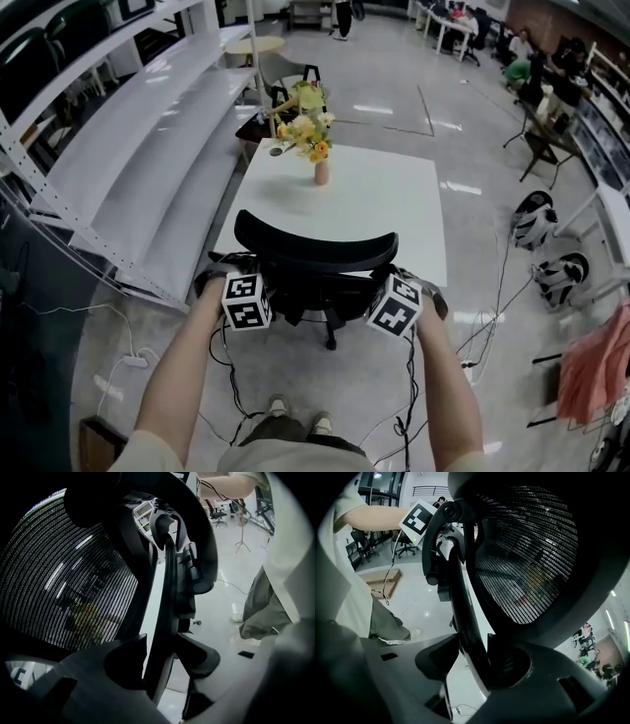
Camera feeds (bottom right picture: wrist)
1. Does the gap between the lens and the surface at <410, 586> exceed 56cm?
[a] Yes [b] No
a
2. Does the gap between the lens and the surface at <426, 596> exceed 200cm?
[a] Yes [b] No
b
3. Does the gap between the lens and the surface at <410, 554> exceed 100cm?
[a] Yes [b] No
a
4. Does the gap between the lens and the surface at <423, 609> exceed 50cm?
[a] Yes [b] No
a
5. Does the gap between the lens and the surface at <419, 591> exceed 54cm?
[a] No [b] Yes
b
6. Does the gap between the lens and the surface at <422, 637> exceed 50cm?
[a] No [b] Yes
b
